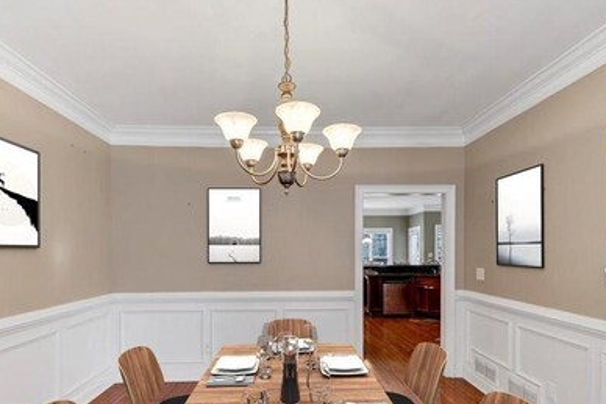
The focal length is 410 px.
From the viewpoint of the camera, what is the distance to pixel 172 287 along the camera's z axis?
431 cm

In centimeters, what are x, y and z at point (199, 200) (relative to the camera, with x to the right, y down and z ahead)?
(-113, 1, 442)

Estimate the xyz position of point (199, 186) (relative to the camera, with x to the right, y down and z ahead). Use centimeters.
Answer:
(-113, -14, 443)

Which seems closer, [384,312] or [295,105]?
[295,105]

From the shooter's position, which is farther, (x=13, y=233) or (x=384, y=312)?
(x=384, y=312)

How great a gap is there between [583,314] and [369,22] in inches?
91.2

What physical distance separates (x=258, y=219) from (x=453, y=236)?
2160 mm

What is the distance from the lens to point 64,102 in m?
3.51

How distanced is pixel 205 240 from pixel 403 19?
292cm

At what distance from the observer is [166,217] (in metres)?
4.39

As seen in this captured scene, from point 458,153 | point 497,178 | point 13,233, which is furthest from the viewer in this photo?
point 458,153

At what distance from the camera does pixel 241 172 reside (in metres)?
4.46

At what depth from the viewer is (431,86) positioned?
342cm

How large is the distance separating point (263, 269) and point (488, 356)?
243cm

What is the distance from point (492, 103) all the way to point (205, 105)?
2.57 metres

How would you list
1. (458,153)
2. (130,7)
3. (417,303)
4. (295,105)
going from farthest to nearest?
1. (417,303)
2. (458,153)
3. (130,7)
4. (295,105)

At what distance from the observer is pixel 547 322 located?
118 inches

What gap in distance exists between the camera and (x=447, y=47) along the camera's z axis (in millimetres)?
2788

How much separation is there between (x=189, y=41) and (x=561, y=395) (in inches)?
138

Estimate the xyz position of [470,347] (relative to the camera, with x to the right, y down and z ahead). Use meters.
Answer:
(1.77, 1.55, 4.17)

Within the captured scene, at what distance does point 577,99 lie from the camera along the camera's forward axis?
2.90 meters

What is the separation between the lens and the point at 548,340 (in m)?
2.98

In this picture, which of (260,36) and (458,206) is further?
(458,206)
